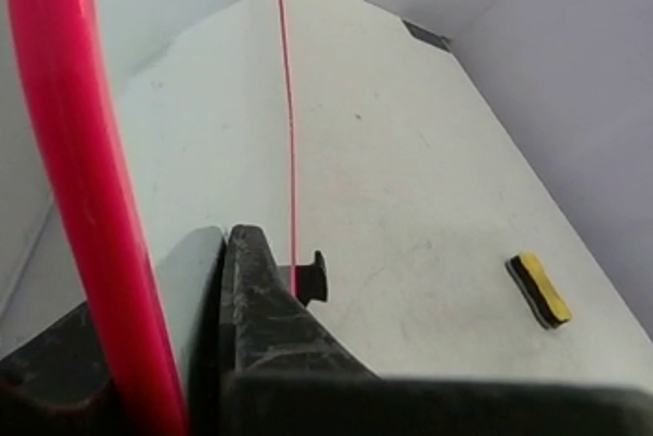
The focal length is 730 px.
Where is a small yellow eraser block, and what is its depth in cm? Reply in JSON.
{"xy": [538, 288], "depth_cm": 67.2}
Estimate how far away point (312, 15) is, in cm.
73.2
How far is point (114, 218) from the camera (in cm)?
6.3
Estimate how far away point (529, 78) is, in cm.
101.0
